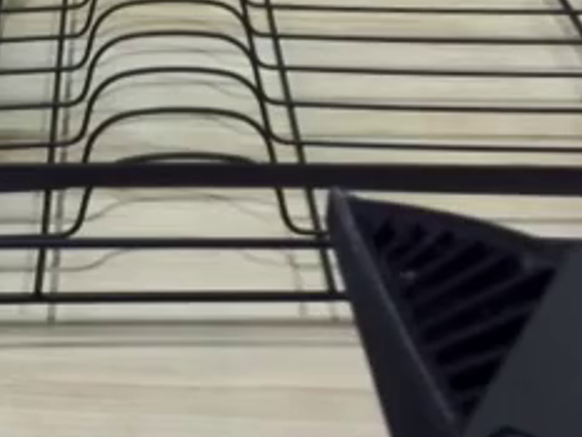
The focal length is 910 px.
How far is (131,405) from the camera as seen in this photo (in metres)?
0.326

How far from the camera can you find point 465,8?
0.533 meters

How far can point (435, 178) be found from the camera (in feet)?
0.949

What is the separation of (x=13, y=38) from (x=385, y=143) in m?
0.200

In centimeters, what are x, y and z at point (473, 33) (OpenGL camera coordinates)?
(9.7, 10.1, -51.7)

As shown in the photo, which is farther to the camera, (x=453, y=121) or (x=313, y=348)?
(x=453, y=121)

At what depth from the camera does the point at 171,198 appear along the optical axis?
0.398 m

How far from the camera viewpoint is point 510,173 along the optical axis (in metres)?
0.292

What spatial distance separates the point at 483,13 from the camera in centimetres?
53.0

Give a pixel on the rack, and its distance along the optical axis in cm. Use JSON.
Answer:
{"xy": [350, 71], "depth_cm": 48.1}

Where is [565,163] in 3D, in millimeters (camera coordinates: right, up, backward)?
(122, 26, -447)

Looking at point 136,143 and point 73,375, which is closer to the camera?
point 73,375

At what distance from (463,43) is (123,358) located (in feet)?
0.886

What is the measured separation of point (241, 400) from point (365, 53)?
0.745 feet

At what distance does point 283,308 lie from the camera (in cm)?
36.5

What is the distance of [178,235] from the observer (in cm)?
38.5

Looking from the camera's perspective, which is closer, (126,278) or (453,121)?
(126,278)

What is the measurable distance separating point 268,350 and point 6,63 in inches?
8.38
